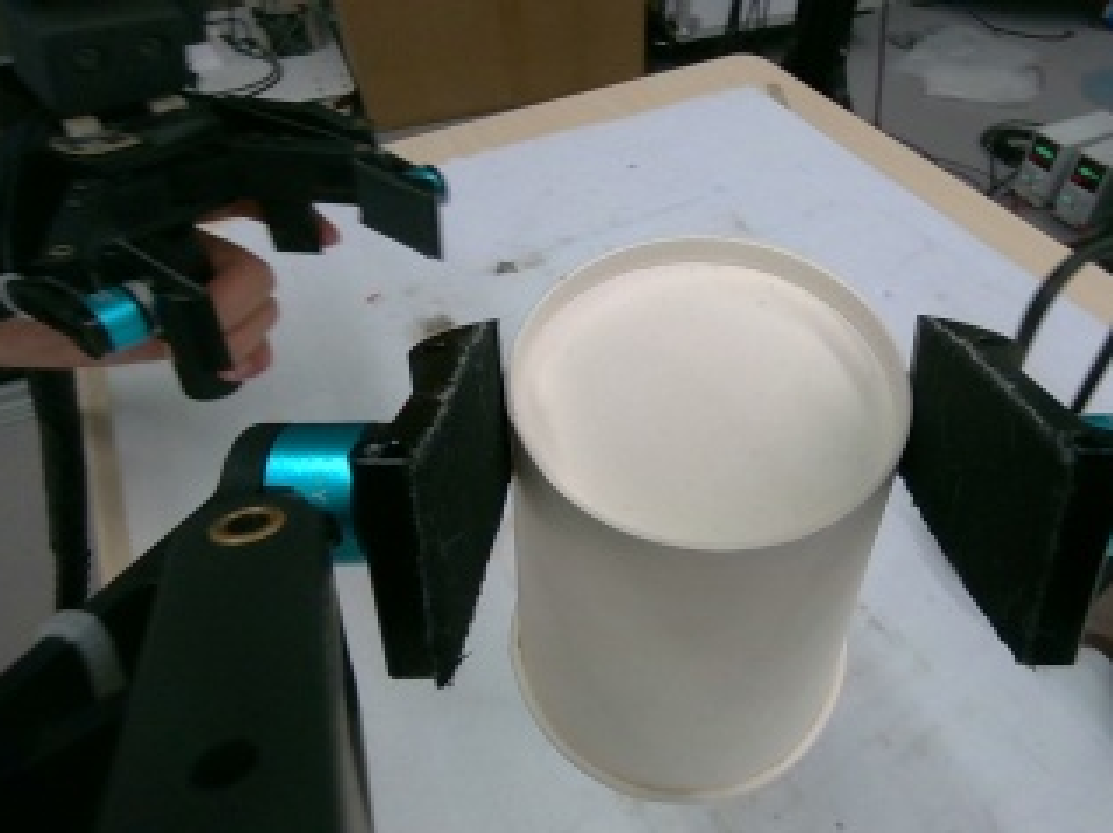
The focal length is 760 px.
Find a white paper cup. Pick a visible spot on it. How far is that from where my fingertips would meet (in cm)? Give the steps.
Where the fingertips would meet: pixel (706, 463), depth ≈ 11.2 cm
White paper cup: pixel (712, 386), depth ≈ 10.5 cm
Ahead = object depth - fingertip depth = 10.5 - 11.2 = -0.7 cm
Right of the fingertips ≈ 0.0 cm
Down from the fingertips ≈ -1.1 cm
Distance = sqrt(ahead^2 + right^2 + down^2) = sqrt((-0.7)^2 + 0.0^2 + (-1.1)^2) = 1.3 cm
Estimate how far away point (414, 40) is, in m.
1.723
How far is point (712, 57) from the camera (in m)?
2.056
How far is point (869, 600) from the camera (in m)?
0.319
